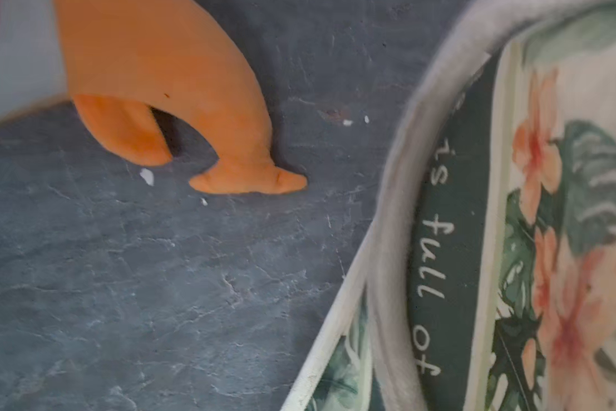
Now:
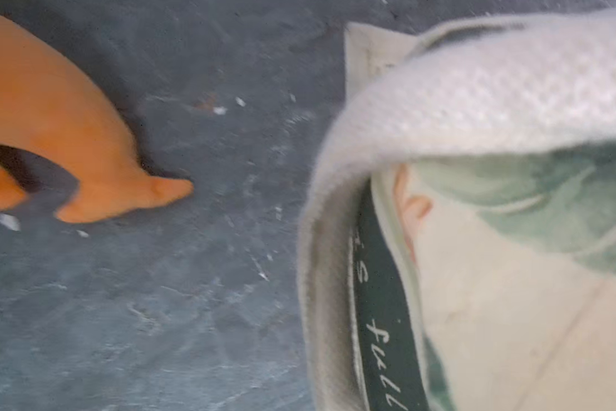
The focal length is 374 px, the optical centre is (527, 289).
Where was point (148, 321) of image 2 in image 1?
[235, 294]
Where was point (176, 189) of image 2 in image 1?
[293, 182]
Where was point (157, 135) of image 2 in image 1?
[289, 131]
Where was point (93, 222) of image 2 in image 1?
[216, 194]
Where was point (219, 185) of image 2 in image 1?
[329, 187]
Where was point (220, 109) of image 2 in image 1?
[348, 122]
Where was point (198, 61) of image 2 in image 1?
[341, 76]
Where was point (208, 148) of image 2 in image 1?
[328, 153]
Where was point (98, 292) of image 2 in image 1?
[200, 257]
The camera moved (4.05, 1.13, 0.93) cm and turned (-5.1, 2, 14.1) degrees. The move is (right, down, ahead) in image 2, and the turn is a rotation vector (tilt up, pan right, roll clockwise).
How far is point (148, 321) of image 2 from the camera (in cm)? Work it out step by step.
Match in image 1: (235, 294)
Lens distortion: small
Corrected for the turn = (235, 294) rotated by (5.1, -2, -14.1) degrees = (222, 335)
Disparity in x = 222 − 148 = 74 px
Pixels from centre = 222 − 527 = -305 px
Depth = (focal length × move right − pixels from centre × move ahead) / disparity = (374 × 4.05 − (-305) × 0.93) / 74 = (1514.7 − (-283.65)) / 74 = 1798.35 / 74 = 24.3 cm
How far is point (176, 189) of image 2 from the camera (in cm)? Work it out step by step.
Match in image 1: (293, 182)
Lens distortion: small, but non-square pixels can throw off triangulation
Estimated depth ≈ 24.6 cm
